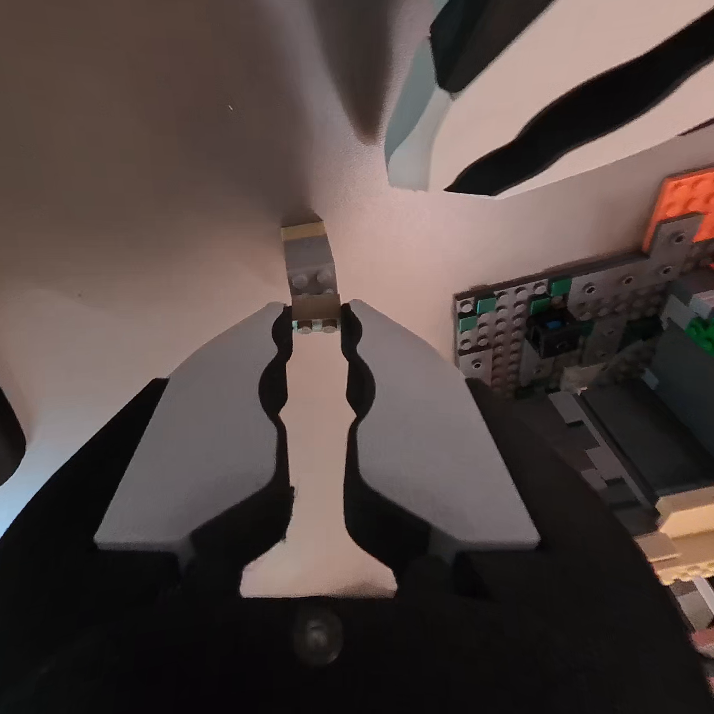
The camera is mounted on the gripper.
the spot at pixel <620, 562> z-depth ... 0.07 meters.
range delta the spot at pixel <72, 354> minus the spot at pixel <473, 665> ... 0.12 meters.
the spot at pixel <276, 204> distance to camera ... 0.15 meters.
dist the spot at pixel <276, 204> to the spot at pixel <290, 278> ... 0.03 meters.
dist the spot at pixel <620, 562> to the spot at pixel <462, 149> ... 0.08 meters.
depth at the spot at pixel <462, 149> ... 0.10 meters.
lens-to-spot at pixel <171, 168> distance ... 0.13 meters.
